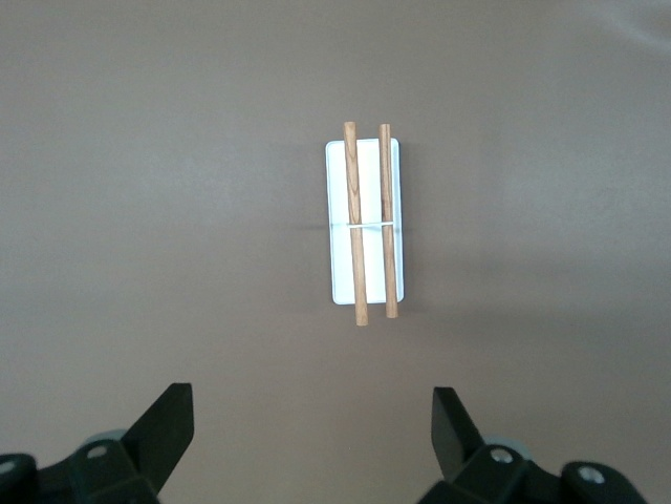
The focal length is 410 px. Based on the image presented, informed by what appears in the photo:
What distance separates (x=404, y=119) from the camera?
0.591 meters

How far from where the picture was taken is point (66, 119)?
0.607 meters

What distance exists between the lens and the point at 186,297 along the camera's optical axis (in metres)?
0.627

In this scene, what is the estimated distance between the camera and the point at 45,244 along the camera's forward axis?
625 mm

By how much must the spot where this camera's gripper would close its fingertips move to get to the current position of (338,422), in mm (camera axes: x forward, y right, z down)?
(474, 9, 199)

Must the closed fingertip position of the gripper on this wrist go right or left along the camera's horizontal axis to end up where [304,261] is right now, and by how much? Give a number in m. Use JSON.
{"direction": "left", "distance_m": 0.041}

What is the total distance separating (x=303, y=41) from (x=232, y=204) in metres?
0.258

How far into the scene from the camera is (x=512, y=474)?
0.098 metres

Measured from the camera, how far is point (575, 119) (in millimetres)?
582

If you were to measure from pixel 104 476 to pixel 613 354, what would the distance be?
707 mm

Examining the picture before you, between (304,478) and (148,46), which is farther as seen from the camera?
(304,478)

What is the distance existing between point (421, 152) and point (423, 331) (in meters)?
0.267

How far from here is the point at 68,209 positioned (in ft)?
2.032

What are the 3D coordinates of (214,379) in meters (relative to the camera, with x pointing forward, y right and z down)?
(0.638, -0.196, 0.194)

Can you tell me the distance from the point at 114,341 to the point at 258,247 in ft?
0.907

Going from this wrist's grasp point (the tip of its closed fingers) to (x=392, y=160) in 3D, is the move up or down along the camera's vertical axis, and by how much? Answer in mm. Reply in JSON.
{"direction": "up", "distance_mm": 201}

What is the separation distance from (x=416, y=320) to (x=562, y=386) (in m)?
0.248

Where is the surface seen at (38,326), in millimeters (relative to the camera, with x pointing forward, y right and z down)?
(638, -477, 110)

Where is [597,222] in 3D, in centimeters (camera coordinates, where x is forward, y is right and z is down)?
(59.5, 38.1, -5.1)

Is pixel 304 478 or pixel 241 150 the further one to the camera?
pixel 304 478

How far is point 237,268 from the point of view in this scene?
0.621m

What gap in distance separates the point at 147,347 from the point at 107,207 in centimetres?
22.4

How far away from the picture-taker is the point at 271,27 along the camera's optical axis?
1.920 feet

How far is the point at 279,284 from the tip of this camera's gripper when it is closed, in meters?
0.464
